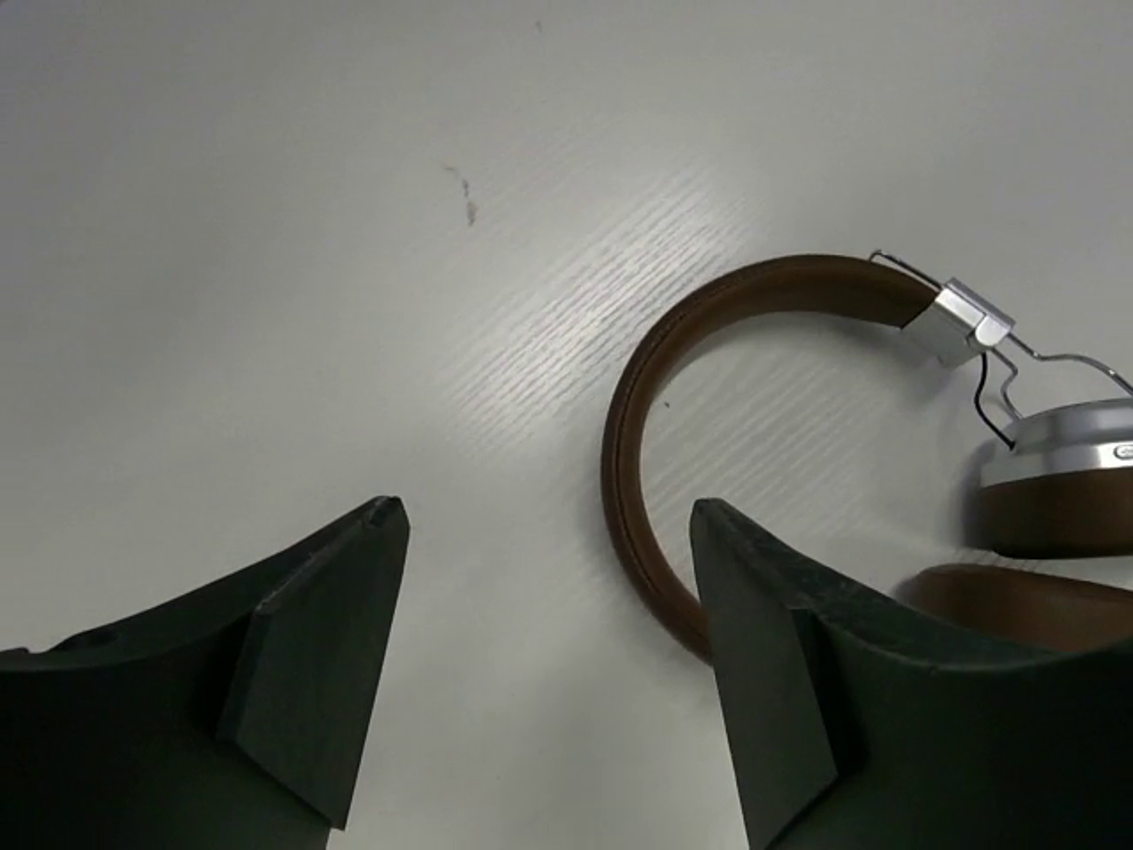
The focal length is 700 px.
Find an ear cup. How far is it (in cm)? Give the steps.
Pixel: (1068, 514)
Edge pixels: (1053, 475), (1057, 557)
Size in pixels = √((1057 - 1053)² + (557 - 475)²) = 82 px
Actual size ≈ 2.5 cm
Depth = focal length × actual size / size in pixels = 700 × 2.5 / 82 = 21.3 cm
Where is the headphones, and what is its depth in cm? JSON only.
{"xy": [1055, 479], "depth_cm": 20.7}
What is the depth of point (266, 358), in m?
0.261
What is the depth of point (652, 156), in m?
0.269
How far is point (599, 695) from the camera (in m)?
0.249
